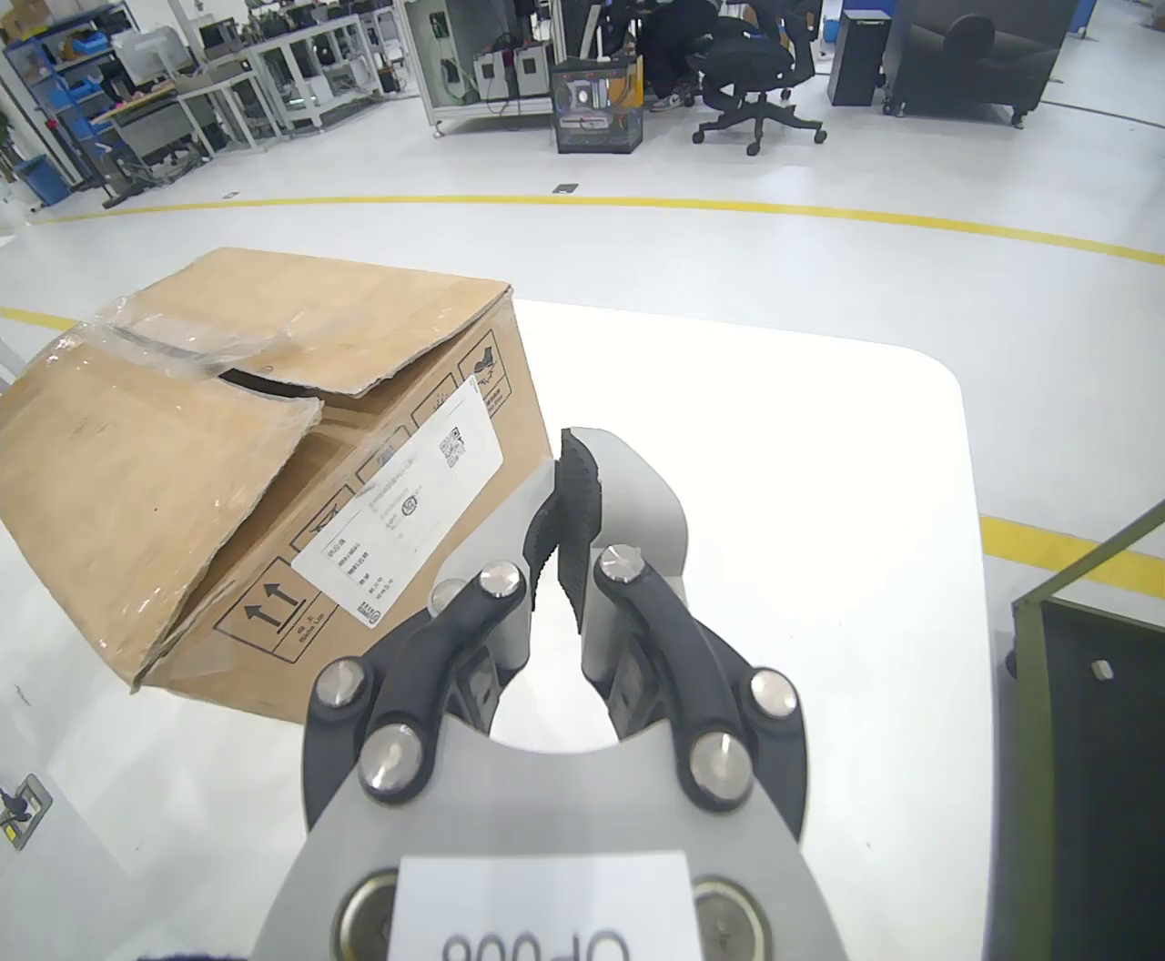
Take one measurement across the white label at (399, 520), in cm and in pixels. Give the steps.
Physical size: about 11.9 cm
Edge pixels: (330, 596), (491, 422)
Size in the image = sqrt((491 - 330)^2 + (596 - 422)^2) = 237 px
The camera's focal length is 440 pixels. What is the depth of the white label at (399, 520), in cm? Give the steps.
Depth = focal length * physical size / size in the image = 440 * 11.9 / 237 = 22.1 cm
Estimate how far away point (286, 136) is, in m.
3.885
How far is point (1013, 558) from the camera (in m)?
0.828
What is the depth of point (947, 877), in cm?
18.3
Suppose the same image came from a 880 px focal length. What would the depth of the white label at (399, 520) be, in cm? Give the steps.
Depth = focal length * physical size / size in the image = 880 * 11.9 / 237 = 44.2 cm
